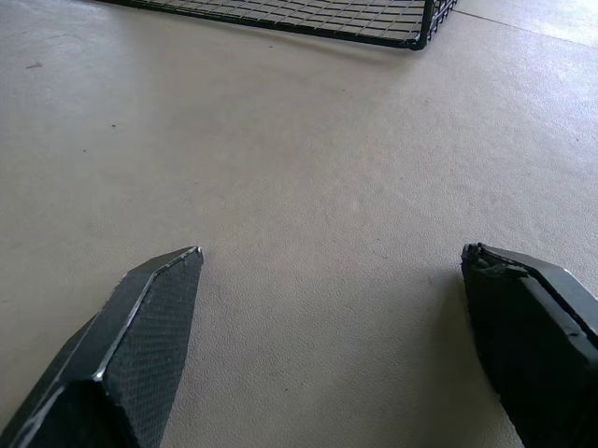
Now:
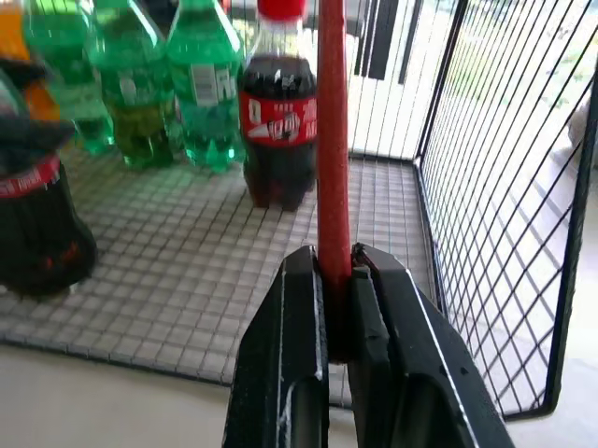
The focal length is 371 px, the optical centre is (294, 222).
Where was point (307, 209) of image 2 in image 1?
out of view
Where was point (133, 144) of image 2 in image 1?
out of view
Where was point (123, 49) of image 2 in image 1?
out of view
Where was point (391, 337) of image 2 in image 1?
on the gripper
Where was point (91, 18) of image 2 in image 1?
out of view
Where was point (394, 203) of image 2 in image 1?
out of view
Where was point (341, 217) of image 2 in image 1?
moved
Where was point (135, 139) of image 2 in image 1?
out of view
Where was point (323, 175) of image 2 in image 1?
moved
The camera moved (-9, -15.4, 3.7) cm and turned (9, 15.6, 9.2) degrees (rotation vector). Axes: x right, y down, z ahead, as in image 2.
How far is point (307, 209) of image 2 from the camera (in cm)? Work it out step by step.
Match in image 1: out of view, so can't triangulate
Depth by eye ≈ 30.9 cm
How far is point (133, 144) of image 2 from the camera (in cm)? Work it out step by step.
Match in image 1: out of view, so can't triangulate
Depth by eye ≈ 31.4 cm
